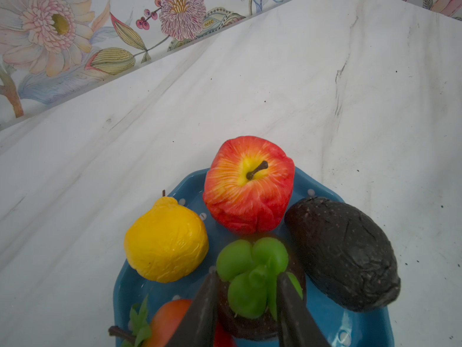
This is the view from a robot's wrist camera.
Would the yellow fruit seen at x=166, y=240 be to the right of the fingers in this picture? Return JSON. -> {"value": false}
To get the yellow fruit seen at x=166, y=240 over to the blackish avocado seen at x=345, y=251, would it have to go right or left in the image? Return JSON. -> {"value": "right"}
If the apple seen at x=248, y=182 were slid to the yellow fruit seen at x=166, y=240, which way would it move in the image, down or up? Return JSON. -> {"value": "down"}
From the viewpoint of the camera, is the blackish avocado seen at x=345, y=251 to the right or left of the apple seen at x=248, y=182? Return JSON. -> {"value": "right"}
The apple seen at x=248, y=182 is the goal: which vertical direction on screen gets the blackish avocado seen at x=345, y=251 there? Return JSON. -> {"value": "up"}
